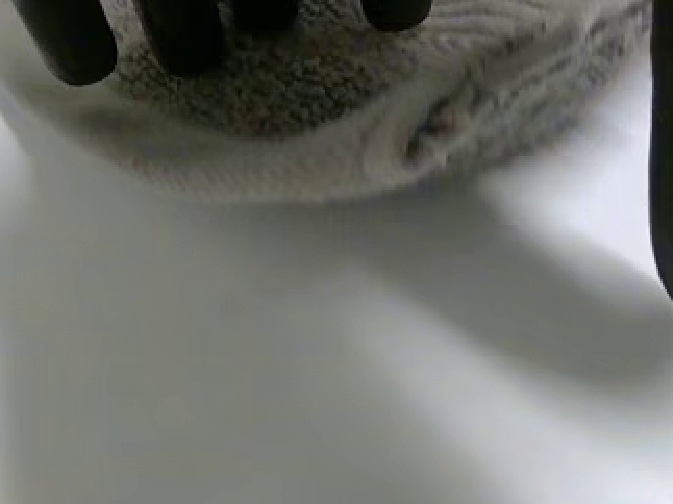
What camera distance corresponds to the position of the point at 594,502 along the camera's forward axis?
0.15 meters

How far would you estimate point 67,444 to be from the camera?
0.17 m

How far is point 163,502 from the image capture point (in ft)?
0.52

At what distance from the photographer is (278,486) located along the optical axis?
0.514 ft
